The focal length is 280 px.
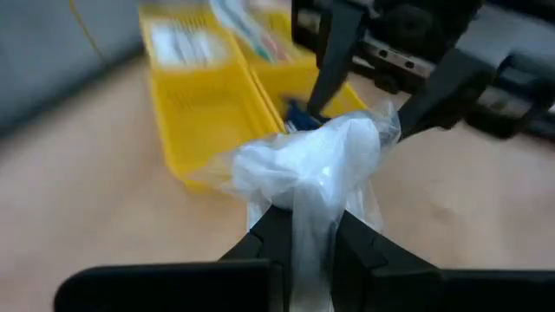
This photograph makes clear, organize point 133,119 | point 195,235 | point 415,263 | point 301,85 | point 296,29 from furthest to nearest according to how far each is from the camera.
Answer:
point 301,85, point 133,119, point 195,235, point 296,29, point 415,263

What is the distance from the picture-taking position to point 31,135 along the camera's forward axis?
1.025 feet

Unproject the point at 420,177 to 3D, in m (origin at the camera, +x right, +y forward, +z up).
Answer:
(0.176, 0.352, -0.023)

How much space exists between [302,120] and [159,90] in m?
0.172

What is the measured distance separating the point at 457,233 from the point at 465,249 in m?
0.018

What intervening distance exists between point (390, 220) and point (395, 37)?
0.644 ft

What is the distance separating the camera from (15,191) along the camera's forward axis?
269 mm

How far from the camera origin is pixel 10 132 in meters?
0.303

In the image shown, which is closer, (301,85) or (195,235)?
(195,235)

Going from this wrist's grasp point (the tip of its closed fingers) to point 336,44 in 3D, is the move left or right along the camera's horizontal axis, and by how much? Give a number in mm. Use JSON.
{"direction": "right", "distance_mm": 27}

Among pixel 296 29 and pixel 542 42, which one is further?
pixel 296 29

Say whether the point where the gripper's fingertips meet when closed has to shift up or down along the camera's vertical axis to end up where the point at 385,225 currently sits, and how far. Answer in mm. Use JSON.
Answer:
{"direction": "down", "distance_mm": 53}

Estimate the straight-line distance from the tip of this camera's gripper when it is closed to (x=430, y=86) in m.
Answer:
0.107

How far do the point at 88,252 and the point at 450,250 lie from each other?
354 mm

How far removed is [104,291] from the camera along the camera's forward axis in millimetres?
36

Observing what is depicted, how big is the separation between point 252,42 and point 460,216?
349 mm

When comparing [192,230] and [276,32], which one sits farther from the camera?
[276,32]

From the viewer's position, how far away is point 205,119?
0.360 m

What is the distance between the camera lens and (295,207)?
0.278 ft

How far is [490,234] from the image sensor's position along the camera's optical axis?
0.314 m

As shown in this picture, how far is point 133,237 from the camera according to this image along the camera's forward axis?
10.18 inches

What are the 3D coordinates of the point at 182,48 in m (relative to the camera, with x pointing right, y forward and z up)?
(-0.125, 0.360, 0.142)

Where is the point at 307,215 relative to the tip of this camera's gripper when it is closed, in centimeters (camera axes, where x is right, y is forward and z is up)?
(-0.2, -2.6, 0.2)

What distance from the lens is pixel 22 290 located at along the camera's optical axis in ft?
0.726

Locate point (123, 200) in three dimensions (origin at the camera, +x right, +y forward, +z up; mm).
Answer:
(-157, 280, -42)

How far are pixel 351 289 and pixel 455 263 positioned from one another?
28.2 cm

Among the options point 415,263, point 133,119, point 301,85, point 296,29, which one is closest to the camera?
point 415,263
